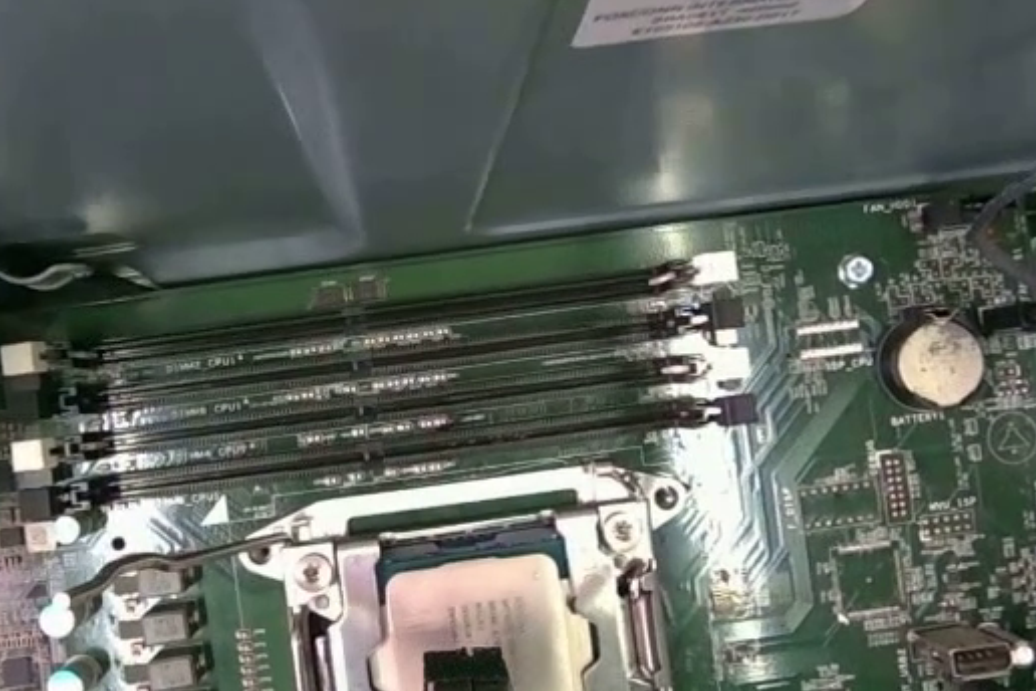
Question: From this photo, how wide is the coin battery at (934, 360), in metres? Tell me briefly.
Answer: Edge to edge, the coin battery at (934, 360) spans 0.02 m.

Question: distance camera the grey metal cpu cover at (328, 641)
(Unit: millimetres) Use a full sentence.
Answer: From where the picture was taken, the grey metal cpu cover at (328, 641) is about 177 mm away.

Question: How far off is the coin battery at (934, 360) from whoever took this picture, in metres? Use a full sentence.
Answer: Relative to the camera, the coin battery at (934, 360) sits at a depth of 0.18 m.

